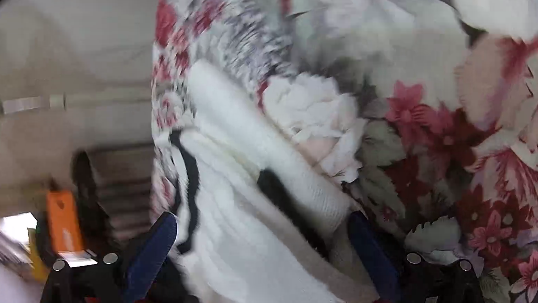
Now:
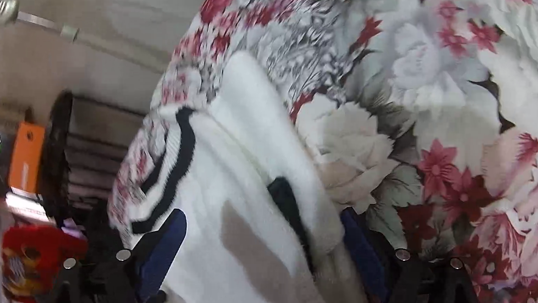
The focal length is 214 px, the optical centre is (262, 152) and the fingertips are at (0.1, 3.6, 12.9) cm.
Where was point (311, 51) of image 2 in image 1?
[253, 36]
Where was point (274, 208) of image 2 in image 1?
[268, 200]
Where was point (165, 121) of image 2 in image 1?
[167, 147]
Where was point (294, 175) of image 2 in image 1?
[279, 162]
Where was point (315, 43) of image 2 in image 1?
[253, 27]
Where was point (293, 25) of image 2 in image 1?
[229, 18]
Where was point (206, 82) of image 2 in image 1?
[186, 99]
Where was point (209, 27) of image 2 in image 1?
[168, 50]
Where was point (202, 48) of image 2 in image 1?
[169, 70]
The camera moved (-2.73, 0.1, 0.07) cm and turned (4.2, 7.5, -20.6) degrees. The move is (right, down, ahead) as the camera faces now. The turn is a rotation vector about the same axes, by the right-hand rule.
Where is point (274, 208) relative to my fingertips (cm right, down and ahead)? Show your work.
Match in image 1: (268, 200)
Lens distortion: small
Corrected for the turn = (268, 200) rotated by (-4.2, -7.5, 20.6) degrees = (220, 211)
Parallax in x = 220 - 274 = -54 px
Pixels from centre = 220 - 262 = -42 px
Depth = (focal length · move right - pixels from centre · move ahead) / parallax = (214 · (-2.73) - (-42) · 0.07) / (-54) = (-584.22 - (-2.94)) / (-54) = -581.28 / (-54) = 10.8 cm
Right of the camera = (x - centre x) · depth / focal length = (274 - 262) · 10.8 / 214 = 0.6 cm
Down from the camera = (y - centre y) · depth / focal length = (208 - 152) · 10.8 / 214 = 2.8 cm
Offset = (right, down, depth) - fingertips = (0.6, 2.8, 10.8) - (0.1, 3.6, 12.9) = (0.5, -0.8, -2.1) cm
If I closed now, would that point be between the fingertips? maybe
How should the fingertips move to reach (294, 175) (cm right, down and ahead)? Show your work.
Match in image 1: (279, 162)
Lens distortion: small
Corrected for the turn = (279, 162) rotated by (-4.2, -7.5, 20.6) degrees = (244, 178)
Parallax in x = 244 - 294 = -50 px
Pixels from centre = 244 - 262 = -18 px
Depth = (focal length · move right - pixels from centre · move ahead) / parallax = (214 · (-2.73) - (-18) · 0.07) / (-50) = (-584.22 - (-1.26)) / (-50) = -582.96 / (-50) = 11.7 cm
Right of the camera = (x - centre x) · depth / focal length = (294 - 262) · 11.7 / 214 = 1.7 cm
Down from the camera = (y - centre y) · depth / focal length = (175 - 152) · 11.7 / 214 = 1.3 cm
Offset = (right, down, depth) - fingertips = (1.7, 1.3, 11.7) - (0.1, 3.6, 12.9) = (1.6, -2.3, -1.2) cm
If I closed now, would that point be between the fingertips? no
